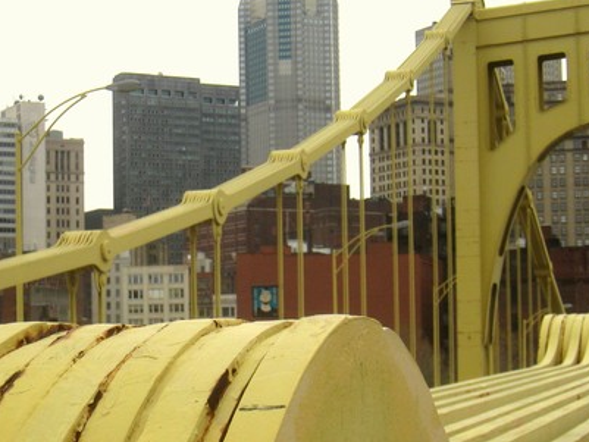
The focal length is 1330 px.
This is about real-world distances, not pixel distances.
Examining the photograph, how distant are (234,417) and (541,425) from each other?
2.42 meters

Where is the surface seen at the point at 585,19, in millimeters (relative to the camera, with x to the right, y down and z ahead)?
(4591, -3173, 21690)

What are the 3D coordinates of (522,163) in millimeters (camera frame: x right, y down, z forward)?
(3753, -937, 22437)

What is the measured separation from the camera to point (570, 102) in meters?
22.1

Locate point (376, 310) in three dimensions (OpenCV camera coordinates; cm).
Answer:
(187, 205, 3054)

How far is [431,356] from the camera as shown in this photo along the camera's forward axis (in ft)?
85.6

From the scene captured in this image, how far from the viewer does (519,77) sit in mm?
22561

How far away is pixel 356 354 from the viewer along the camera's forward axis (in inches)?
94.5

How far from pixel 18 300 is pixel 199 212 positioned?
6.60ft

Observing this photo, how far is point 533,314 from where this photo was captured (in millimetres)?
29326

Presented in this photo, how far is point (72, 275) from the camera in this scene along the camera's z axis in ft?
29.1

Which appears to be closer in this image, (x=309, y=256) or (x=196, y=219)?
(x=196, y=219)

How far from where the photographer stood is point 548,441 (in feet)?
14.0

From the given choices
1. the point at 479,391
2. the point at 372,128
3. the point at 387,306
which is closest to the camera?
the point at 479,391

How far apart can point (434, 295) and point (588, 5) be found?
5216mm

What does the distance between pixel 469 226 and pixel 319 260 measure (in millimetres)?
2780

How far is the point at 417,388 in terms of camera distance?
108 inches

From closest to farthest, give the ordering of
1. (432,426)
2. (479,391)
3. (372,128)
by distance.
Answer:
1. (432,426)
2. (479,391)
3. (372,128)

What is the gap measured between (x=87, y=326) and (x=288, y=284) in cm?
2380

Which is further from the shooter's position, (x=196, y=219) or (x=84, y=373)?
(x=196, y=219)

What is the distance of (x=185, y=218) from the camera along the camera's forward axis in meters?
10.5

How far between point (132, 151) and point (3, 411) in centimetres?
7562

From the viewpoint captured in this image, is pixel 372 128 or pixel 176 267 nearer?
pixel 176 267
